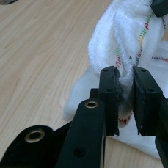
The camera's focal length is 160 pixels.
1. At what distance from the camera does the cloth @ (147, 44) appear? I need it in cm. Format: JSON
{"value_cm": 12.0}
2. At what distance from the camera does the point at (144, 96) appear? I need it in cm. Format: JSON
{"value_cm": 7.5}
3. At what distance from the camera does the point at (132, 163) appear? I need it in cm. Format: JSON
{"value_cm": 13.8}
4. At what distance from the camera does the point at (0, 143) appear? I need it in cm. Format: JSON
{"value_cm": 18.4}
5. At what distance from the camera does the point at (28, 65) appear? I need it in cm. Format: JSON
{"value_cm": 23.9}
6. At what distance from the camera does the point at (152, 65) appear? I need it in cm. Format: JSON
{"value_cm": 18.8}
